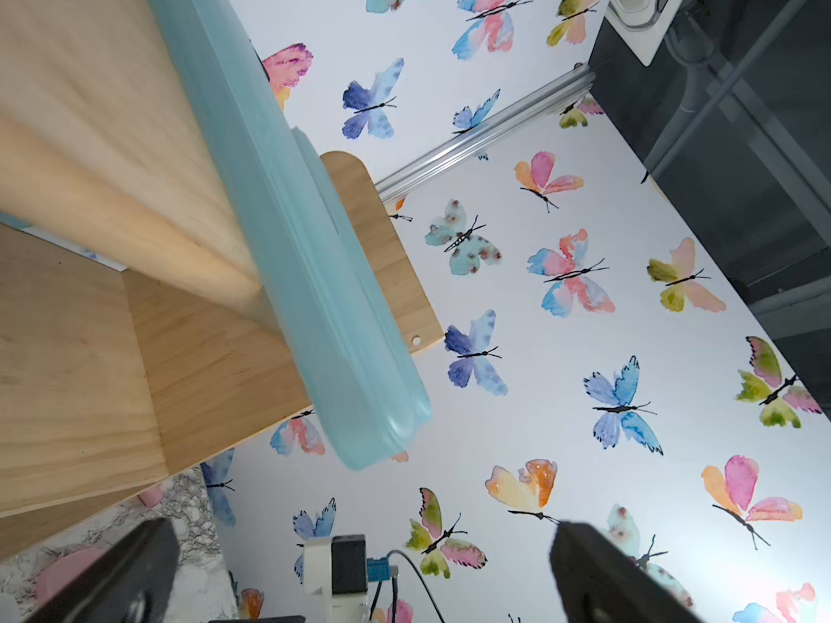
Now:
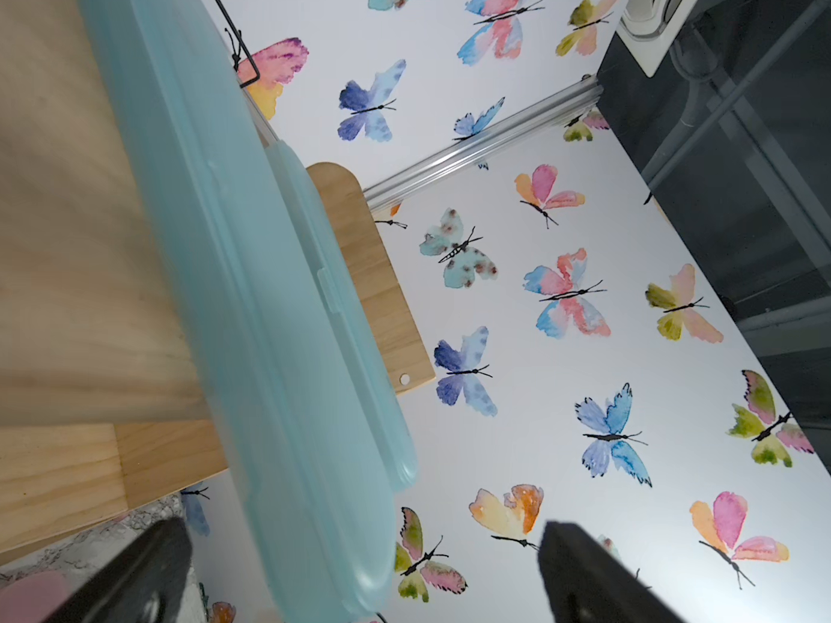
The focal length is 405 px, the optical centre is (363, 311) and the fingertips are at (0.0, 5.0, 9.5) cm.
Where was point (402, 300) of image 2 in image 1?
[411, 271]
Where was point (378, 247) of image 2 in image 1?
[387, 224]
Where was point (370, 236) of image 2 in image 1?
[379, 214]
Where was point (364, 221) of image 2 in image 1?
[373, 201]
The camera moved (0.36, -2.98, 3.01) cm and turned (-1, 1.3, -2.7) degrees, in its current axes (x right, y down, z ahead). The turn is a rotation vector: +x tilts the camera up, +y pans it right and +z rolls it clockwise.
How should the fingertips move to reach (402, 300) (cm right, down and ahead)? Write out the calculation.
Match in image 1: (411, 271)
Lens distortion: small
With the camera's turn undone = (411, 271) rotated by (1, -1.3, 2.7) degrees = (404, 266)
Disparity in y = 266 − 300 = -34 px
Pixels from centre = 266 − 311 = -45 px
Depth = (focal length × move down − pixels from centre × move ahead) ÷ disparity = (405 × (-2.98) − (-45) × 3.01) ÷ (-34) = (-1206.9 − (-135.45)) ÷ (-34) = -1071.45 ÷ (-34) = 31.5 cm
Right of the camera = (x − centre x) × depth ÷ focal length = (402 − 363) × 31.5 ÷ 405 = 3.0 cm
Down from the camera = (y − centre y) × depth ÷ focal length = (300 − 311) × 31.5 ÷ 405 = -0.9 cm
Offset = (right, down, depth) − fingertips = (3.0, -0.9, 31.5) − (0.0, 5.0, 9.5) = (3.0, -5.9, 22.0) cm
Between the fingers? no
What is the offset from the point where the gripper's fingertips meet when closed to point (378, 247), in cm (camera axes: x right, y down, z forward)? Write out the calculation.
Match in image 1: (387, 224)
Lens distortion: small
With the camera's turn undone = (387, 224) rotated by (1, -1.3, 2.7) degrees = (382, 218)
Disparity in y = 218 − 247 = -29 px
Pixels from centre = 218 − 311 = -93 px
Depth = (focal length × move down − pixels from centre × move ahead) ÷ disparity = (405 × (-2.98) − (-93) × 3.01) ÷ (-29) = (-1206.9 − (-279.93)) ÷ (-29) = -926.97 ÷ (-29) = 32.0 cm
Right of the camera ≈ 1.2 cm
Down from the camera ≈ -4.8 cm
Offset = (right, down, depth) − fingertips = (1.2, -4.8, 32.0) − (0.0, 5.0, 9.5) = (1.2, -9.8, 22.5) cm
Between the fingers? no
